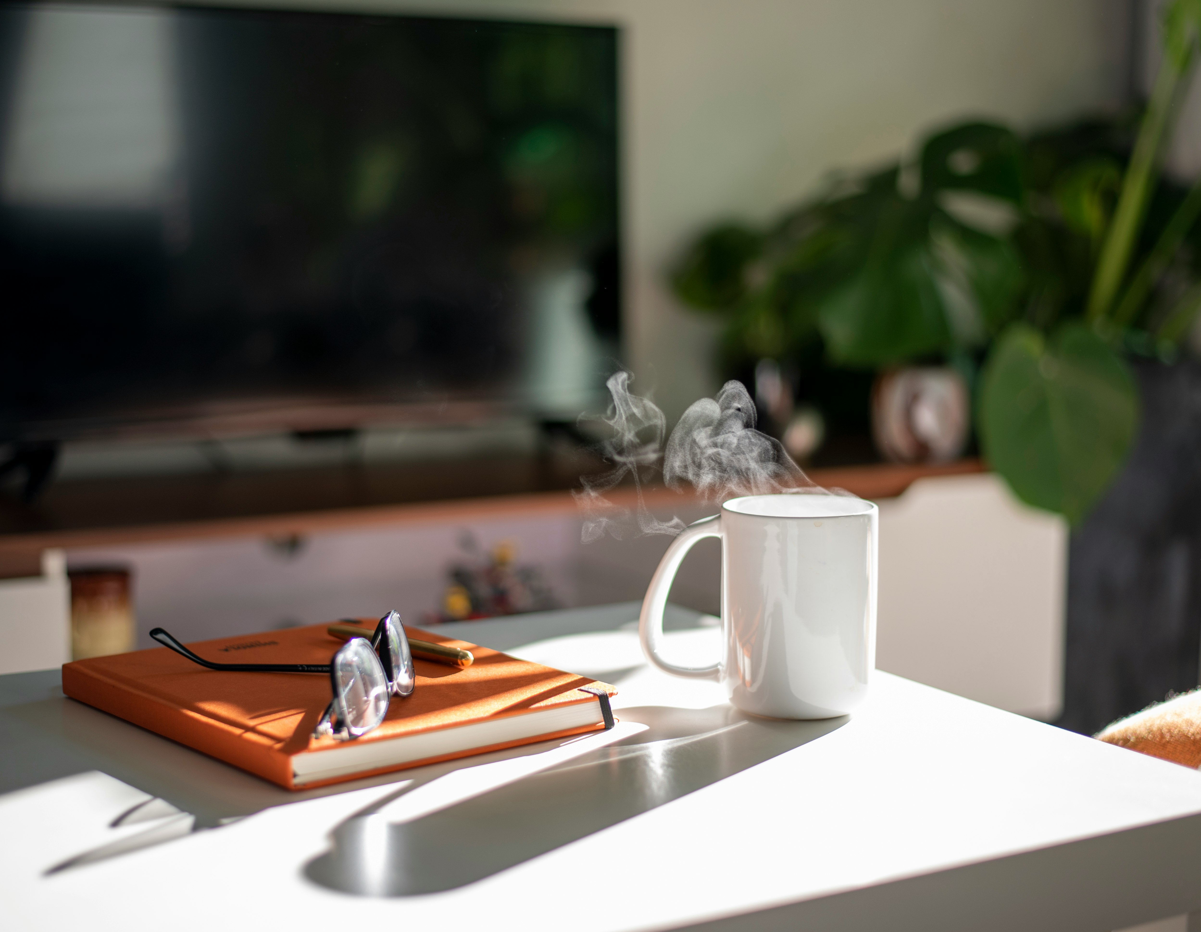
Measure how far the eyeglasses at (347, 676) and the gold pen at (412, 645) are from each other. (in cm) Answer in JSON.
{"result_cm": 14.3}

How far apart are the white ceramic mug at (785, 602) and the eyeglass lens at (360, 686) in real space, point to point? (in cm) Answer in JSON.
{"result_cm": 21.2}

